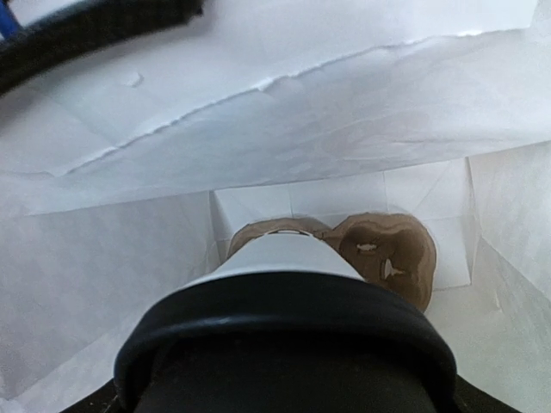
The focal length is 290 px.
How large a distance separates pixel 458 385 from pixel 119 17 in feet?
0.36

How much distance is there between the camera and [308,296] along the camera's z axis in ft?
0.17

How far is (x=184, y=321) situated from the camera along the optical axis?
0.05 meters

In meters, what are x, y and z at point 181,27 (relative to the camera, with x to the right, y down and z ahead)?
(-0.018, -0.033, 0.046)

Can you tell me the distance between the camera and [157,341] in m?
0.05

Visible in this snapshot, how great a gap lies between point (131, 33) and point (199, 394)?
0.06m

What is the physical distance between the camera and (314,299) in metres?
0.05

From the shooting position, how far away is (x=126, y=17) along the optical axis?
1.43 inches

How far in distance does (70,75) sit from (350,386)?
8.4 cm

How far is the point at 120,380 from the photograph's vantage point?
0.06m

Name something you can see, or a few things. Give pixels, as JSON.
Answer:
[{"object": "brown pulp cup carrier", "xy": [383, 249]}, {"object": "takeout coffee", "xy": [284, 259]}, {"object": "white paper bag", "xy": [129, 259]}]

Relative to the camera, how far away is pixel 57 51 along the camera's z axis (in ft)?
0.12

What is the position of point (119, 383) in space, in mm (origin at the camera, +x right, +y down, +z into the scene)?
(-41, 45, 57)

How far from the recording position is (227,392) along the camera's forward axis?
0.04 m
